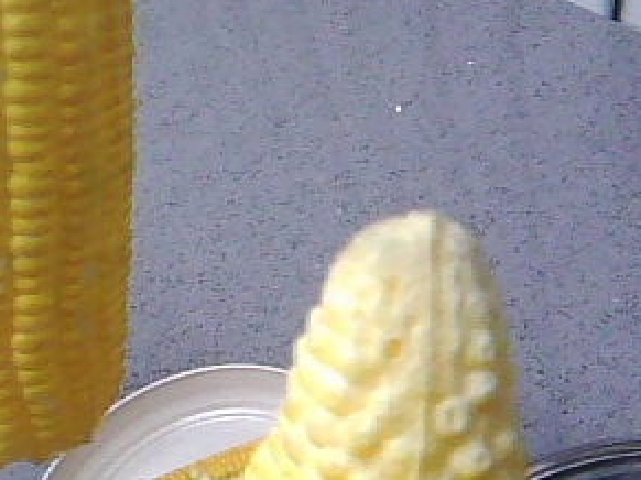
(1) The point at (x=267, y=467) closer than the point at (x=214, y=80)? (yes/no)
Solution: Yes.
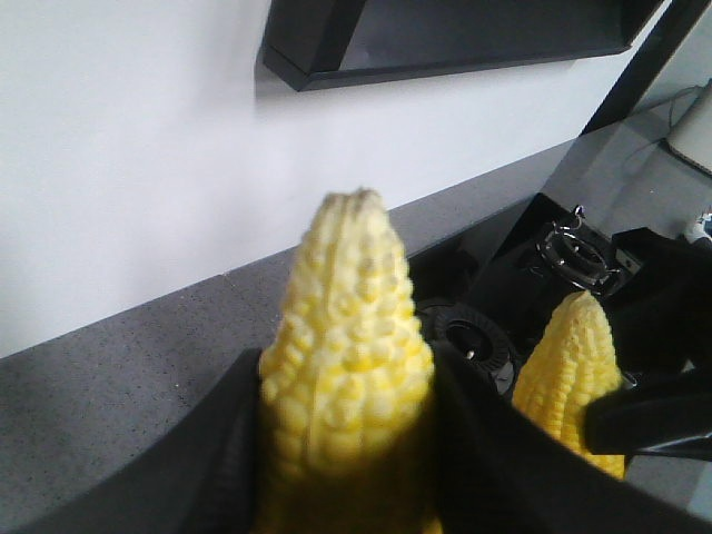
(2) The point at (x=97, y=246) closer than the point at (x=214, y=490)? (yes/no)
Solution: No.
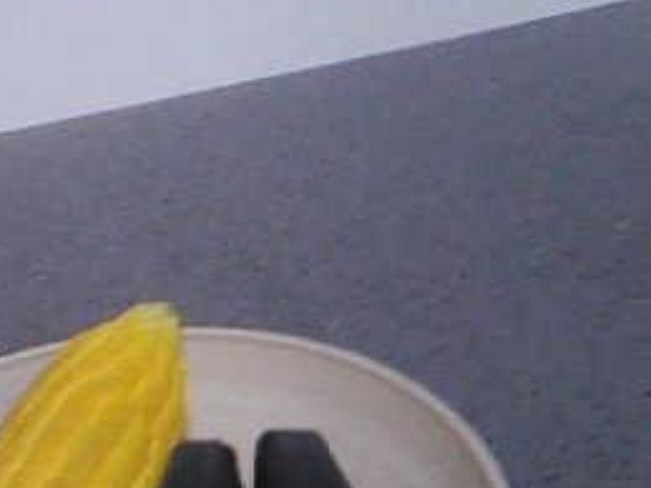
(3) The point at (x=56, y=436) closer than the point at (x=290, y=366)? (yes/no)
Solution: Yes.
